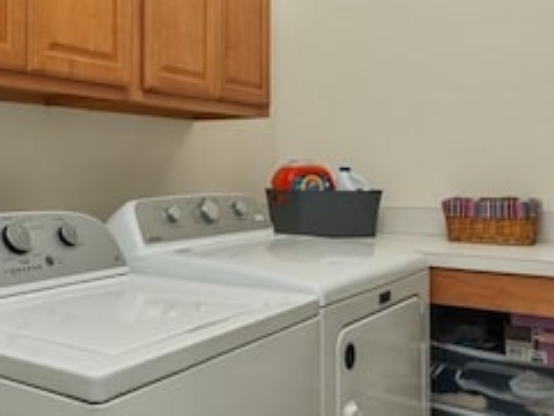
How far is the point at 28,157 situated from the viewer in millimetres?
1794

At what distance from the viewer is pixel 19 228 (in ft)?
4.54

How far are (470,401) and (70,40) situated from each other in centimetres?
166

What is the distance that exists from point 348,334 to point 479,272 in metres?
0.69

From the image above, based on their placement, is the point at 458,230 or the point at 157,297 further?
the point at 458,230

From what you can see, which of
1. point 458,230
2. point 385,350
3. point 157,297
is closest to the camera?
point 157,297

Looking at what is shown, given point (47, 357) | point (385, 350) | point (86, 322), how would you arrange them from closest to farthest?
point (47, 357)
point (86, 322)
point (385, 350)

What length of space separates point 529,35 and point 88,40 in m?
1.58

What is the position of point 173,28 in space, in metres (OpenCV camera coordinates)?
(-0.30, -0.51, 1.87)

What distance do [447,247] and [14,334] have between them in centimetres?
155

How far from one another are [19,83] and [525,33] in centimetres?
178

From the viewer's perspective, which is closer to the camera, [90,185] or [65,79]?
[65,79]

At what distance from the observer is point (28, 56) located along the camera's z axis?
1371 mm

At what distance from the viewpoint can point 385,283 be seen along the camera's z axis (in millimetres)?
1733

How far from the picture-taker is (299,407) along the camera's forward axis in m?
1.31

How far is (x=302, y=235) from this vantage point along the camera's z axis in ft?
7.58

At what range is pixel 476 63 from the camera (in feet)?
8.31

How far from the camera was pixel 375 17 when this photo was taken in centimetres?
268

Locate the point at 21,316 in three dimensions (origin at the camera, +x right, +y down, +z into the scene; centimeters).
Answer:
(-47, 20, 119)

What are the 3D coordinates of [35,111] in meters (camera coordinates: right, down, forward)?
(-0.69, -0.27, 1.81)

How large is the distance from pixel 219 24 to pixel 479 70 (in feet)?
3.25

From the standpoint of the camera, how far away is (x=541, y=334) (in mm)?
2220

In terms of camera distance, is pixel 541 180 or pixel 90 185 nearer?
pixel 90 185
